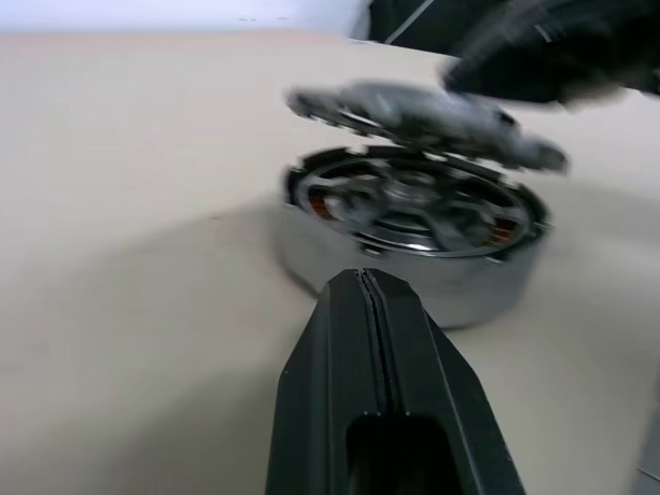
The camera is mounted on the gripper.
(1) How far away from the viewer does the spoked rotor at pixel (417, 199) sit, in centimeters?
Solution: about 15.4 cm
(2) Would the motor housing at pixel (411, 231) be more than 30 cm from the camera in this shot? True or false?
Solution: false
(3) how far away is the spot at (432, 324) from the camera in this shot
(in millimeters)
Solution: about 72 mm
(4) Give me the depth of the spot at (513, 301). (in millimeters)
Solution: about 154 mm
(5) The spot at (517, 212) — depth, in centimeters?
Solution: about 15.0 cm
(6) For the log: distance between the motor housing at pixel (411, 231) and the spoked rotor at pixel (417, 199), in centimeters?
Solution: about 2.2 cm
